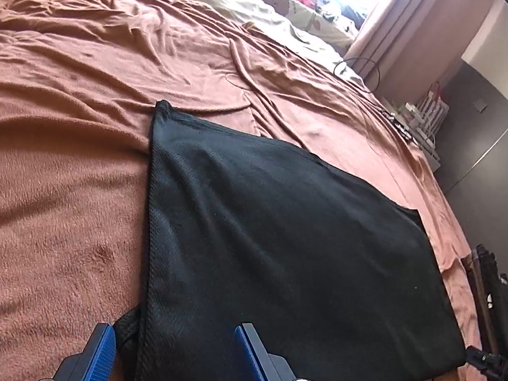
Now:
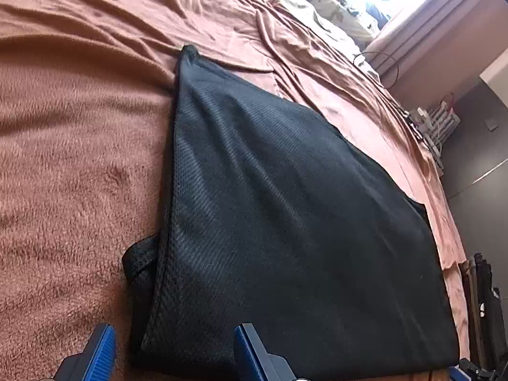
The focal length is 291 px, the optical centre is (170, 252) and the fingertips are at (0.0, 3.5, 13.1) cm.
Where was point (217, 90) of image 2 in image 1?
[190, 148]
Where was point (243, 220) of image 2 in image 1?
[219, 280]
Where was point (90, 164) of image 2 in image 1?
[78, 246]
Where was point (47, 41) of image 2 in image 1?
[28, 122]
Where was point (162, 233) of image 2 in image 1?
[141, 306]
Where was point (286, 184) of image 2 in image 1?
[263, 232]
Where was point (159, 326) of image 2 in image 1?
out of view
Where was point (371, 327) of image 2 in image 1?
[358, 353]
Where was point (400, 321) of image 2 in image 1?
[392, 340]
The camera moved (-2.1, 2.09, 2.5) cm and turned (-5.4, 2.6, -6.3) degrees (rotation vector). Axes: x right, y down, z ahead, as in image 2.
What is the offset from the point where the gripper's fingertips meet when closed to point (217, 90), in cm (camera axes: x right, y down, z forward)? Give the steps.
In image 1: (190, 148)
Lens distortion: too large to triangulate
Depth ≈ 22.0 cm
Right of the camera ≈ 4.0 cm
Down from the camera ≈ -13.9 cm
From the fingertips = (right, down, depth) − fingertips = (4.0, -13.9, 22.0) − (0.0, 3.5, 13.1) = (4.0, -17.4, 8.9) cm
Is that point where the fingertips would close? no
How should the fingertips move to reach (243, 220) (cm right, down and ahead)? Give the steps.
In image 1: (219, 280)
Lens distortion: small
Without the rotation = (219, 280) rotated by (5.4, -2.6, 6.3) degrees = (203, 257)
Shift in x = 203 − 243 = -40 px
Pixels from centre = 203 − 170 = 33 px
Depth = (focal length × move right − pixels from centre × move ahead) / shift = (291 × (-2.1) − 33 × 2.5) / (-40) = (-611.1 − 82.5) / (-40) = -693.6 / (-40) = 17.3 cm
Right of the camera = (x − centre x) × depth / focal length = (243 − 170) × 17.3 / 291 = 4.3 cm
Down from the camera = (y − centre y) × depth / focal length = (220 − 252) × 17.3 / 291 = -1.9 cm
From the fingertips = (right, down, depth) − fingertips = (4.3, -1.9, 17.3) − (0.0, 3.5, 13.1) = (4.3, -5.4, 4.2) cm
Is that point where the fingertips would close? no
